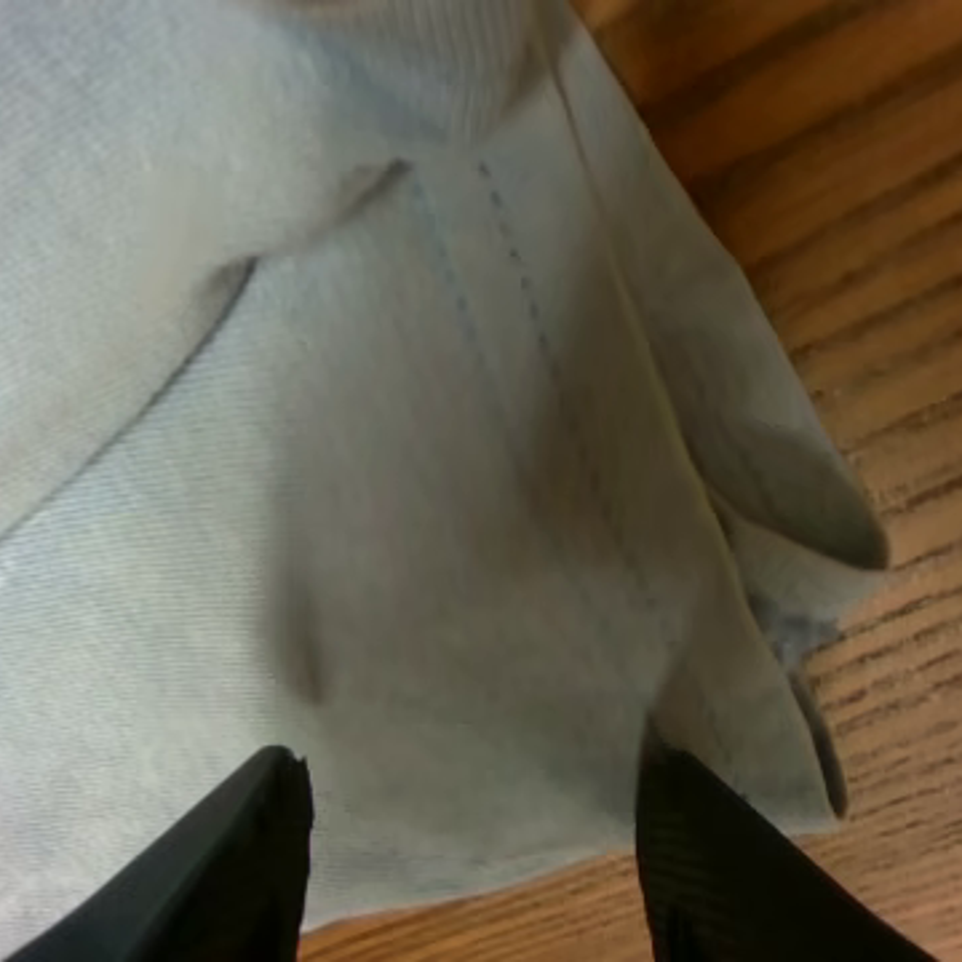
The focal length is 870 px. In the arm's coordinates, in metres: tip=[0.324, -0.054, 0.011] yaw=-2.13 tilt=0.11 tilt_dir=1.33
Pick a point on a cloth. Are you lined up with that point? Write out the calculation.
Cloth: pixel (70, 538)
Going straight down, the gripper lands at: (483, 698)
Gap right in the picture ≈ -0.052 m
Gap up in the picture ≈ 0.018 m
Picture right, in the arm's axes = (cos(yaw), sin(yaw)) = (cos(-2.13), sin(-2.13)) = (-0.531, -0.848)
Picture up, in the arm's axes = (-sin(yaw), cos(yaw)) = (0.848, -0.531)
Move = gap right × picture right + gap up × picture up = -0.052 × (-0.531, -0.848) + 0.018 × (0.848, -0.531) = (0.043, 0.035) m
Target = tip + move = (0.324, -0.054) + (0.043, 0.035) = (0.367, -0.019) m
Distance to move = √(0.043² + 0.035²) = 0.055 m
Lined up (within 0.02 m)? 0.055 ≥ 0.02, so no
